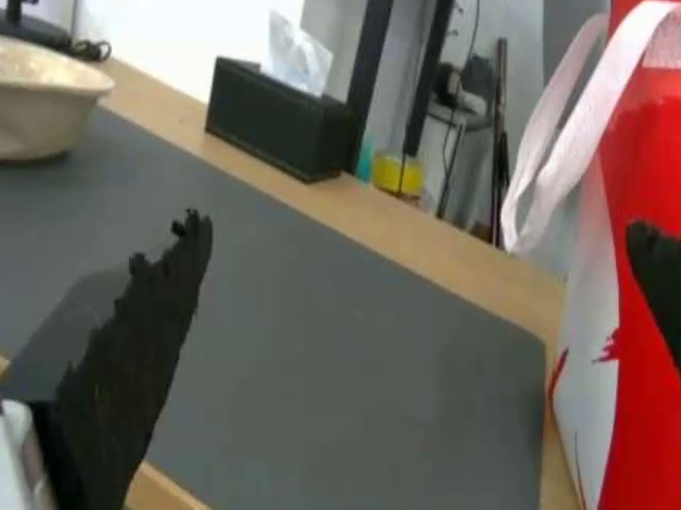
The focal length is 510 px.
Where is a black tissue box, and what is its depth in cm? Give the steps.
Location: (294, 131)
Endpoints: (211, 92), (349, 153)
Apparent span = sqrt((349 - 211)^2 + (153 - 92)^2) = 151 px
Physical span: about 25.4 cm
Distance = focal length * physical span / apparent span = 510 * 25.4 / 151 = 85.8 cm
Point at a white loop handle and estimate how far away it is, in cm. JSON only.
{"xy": [651, 37], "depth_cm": 23.5}
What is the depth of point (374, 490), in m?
0.35
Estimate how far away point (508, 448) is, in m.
0.42
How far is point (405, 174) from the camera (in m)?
1.32
